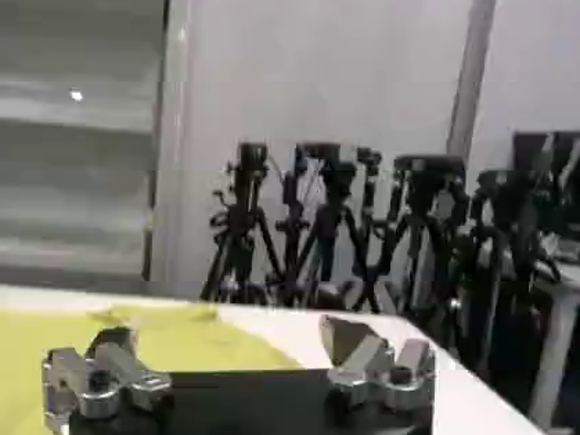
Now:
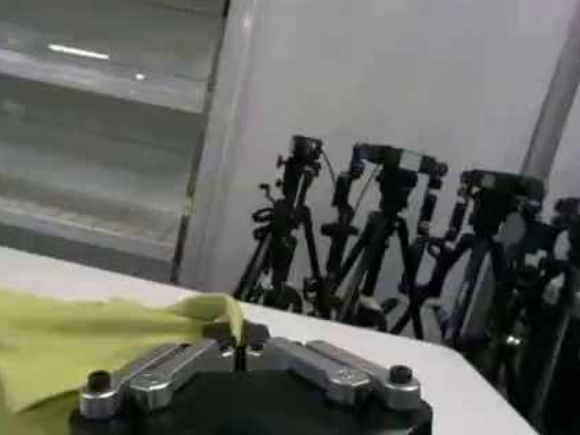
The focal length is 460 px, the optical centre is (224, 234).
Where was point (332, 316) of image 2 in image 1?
[295, 304]
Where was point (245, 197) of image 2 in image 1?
[201, 205]
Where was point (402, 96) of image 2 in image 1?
[332, 93]
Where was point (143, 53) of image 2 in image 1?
[85, 78]
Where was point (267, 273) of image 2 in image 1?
[231, 273]
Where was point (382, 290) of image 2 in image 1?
[338, 274]
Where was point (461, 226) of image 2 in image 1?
[400, 207]
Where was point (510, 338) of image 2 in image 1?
[453, 302]
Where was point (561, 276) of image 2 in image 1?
[489, 240]
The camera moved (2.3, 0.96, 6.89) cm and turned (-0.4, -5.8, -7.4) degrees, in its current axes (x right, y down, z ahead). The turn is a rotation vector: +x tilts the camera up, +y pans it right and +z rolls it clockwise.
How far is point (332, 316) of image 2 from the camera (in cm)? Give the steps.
Same point in image 1: (295, 304)
Lens distortion: small
Corrected for the turn = (295, 304) rotated by (0.4, 5.8, 7.4) degrees = (334, 314)
Shift in x = 334 - 332 = 2 px, too small to triangulate
Estimated depth ~ 125.4 cm
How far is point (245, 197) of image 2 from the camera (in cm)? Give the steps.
Same point in image 1: (201, 205)
Lens distortion: small
Corrected for the turn = (201, 205) rotated by (0.4, 5.8, 7.4) degrees = (252, 202)
Shift in x = 252 - 245 = 7 px, too small to triangulate
Estimated depth ~ 166.4 cm
